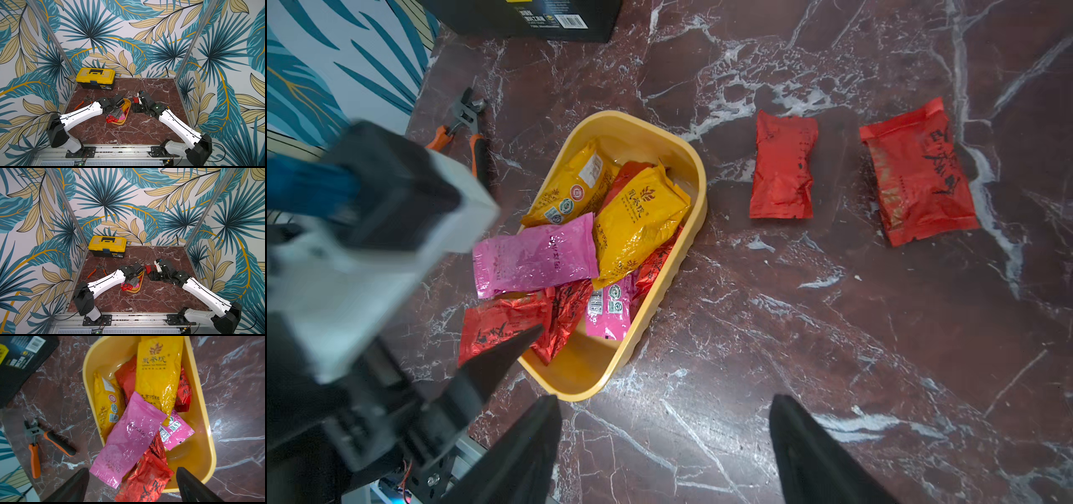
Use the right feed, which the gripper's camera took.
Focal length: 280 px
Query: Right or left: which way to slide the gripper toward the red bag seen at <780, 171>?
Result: right
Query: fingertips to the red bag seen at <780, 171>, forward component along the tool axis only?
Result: 19.0 cm
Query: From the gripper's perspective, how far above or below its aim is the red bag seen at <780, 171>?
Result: up: 3.3 cm
